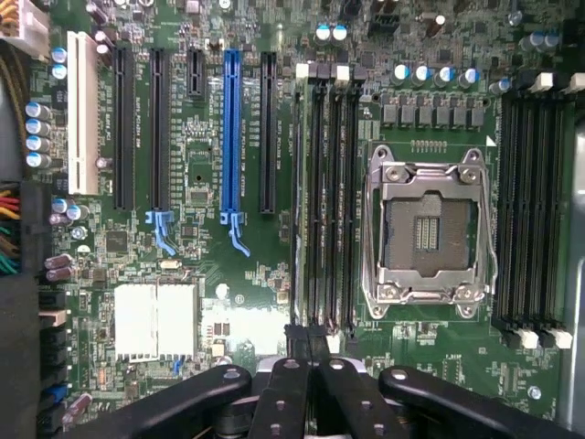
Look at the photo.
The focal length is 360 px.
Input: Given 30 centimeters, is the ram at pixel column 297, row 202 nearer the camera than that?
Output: yes
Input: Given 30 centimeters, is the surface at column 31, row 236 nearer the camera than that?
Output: yes
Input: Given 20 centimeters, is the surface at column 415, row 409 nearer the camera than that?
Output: yes
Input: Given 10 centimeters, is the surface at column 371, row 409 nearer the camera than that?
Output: yes
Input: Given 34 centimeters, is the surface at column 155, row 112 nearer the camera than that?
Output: yes
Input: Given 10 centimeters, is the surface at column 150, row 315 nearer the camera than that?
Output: no
